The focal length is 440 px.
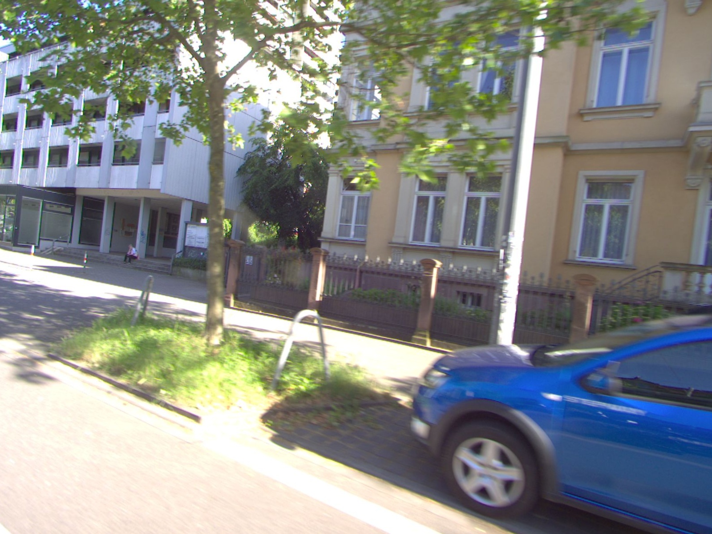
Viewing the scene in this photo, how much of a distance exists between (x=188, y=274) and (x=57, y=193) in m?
15.5

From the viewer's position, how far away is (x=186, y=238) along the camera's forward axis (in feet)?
73.9

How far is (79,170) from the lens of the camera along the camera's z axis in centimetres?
2837

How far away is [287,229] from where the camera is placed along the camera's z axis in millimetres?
26113

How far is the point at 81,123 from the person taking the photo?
7297mm

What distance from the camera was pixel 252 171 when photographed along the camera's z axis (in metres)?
25.9

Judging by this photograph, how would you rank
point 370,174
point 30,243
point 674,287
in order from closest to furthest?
point 370,174, point 674,287, point 30,243

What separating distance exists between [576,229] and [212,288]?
32.4ft

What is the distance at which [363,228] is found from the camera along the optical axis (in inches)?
586

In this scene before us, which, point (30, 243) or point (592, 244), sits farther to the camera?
point (30, 243)

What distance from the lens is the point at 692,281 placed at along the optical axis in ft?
34.1

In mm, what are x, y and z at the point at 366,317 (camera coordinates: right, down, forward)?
(259, 1225, 10992)

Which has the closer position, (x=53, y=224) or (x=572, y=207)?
(x=572, y=207)

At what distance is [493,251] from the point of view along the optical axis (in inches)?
483

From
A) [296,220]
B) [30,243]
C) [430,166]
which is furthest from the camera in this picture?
[30,243]

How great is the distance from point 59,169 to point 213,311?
102 ft

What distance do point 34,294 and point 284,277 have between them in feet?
20.1

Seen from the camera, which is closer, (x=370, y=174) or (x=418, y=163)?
(x=418, y=163)

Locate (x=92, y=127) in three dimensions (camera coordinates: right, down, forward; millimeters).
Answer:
(-4481, -2289, 7429)

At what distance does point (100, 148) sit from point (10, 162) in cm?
1360

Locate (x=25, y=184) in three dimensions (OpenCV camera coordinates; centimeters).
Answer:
(-2451, -588, 3209)

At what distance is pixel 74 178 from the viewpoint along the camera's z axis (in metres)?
28.6

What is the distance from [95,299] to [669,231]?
14264 millimetres
